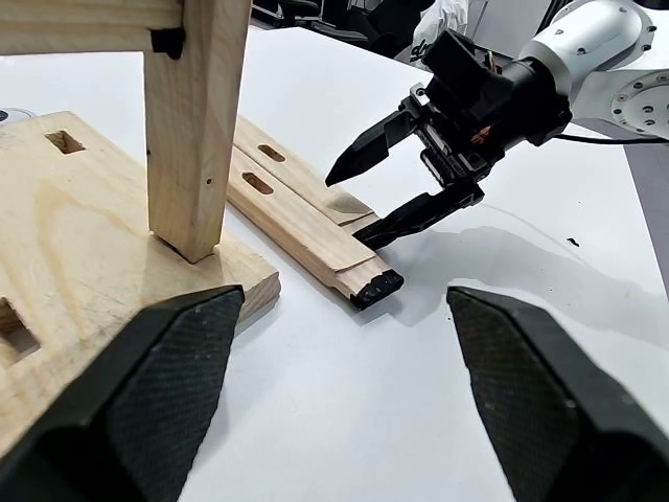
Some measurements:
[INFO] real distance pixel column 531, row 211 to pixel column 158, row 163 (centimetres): 33
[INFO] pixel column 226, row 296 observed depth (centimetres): 9
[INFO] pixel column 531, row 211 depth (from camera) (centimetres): 32
